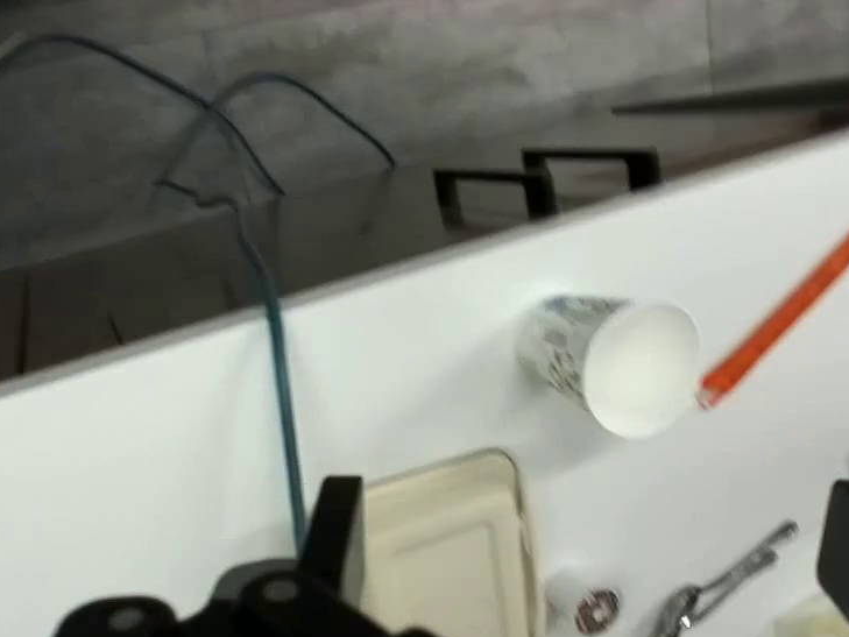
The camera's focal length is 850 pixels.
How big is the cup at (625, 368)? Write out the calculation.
Physical span ≈ 11.7 cm
Edge pixels: (520, 359), (698, 375)
Span in the image = √((698 − 520)² + (375 − 359)²) = 179 px
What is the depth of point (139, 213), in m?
1.275
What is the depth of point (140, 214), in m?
1.277
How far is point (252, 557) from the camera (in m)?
0.570
